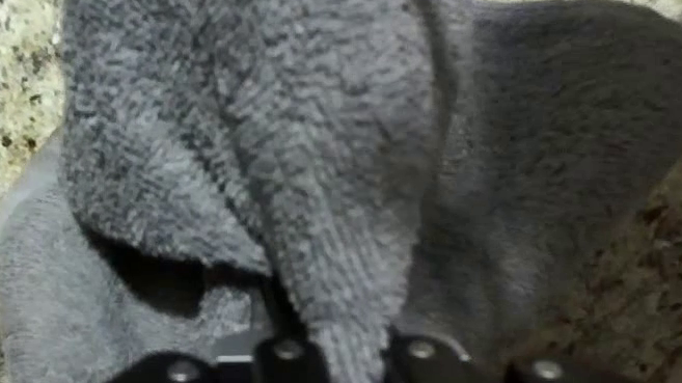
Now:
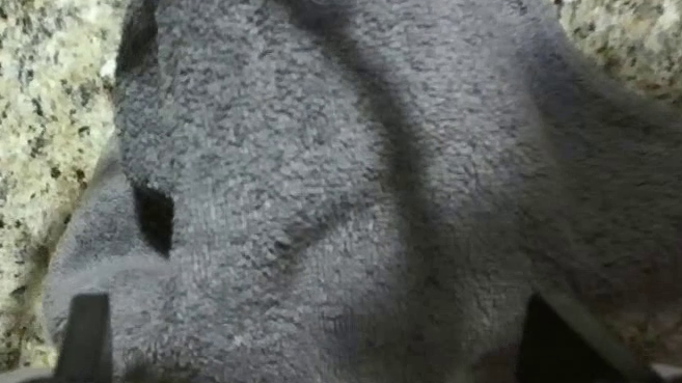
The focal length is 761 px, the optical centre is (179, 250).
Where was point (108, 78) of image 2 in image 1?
[59, 45]
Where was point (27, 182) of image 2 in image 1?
out of view
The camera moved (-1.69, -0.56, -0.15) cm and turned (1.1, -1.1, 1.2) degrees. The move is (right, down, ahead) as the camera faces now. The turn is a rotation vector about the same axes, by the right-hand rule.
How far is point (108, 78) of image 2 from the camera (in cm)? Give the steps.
In image 1: (59, 45)
Lens distortion: small
Corrected for the turn = (59, 45) rotated by (-1.1, 1.1, -1.2) degrees = (70, 64)
Disparity in x = 70 - 108 = -38 px
Pixels from centre = 70 - 179 = -109 px
Depth = (focal length · move right - pixels from centre · move ahead) / disparity = (761 · (-1.69) - (-109) · (-0.15)) / (-38) = (-1286.09 - 16.35) / (-38) = -1302.44 / (-38) = 34.3 cm
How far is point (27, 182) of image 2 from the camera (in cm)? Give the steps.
In image 1: out of view, so can't triangulate
Depth by eye ≈ 37.1 cm
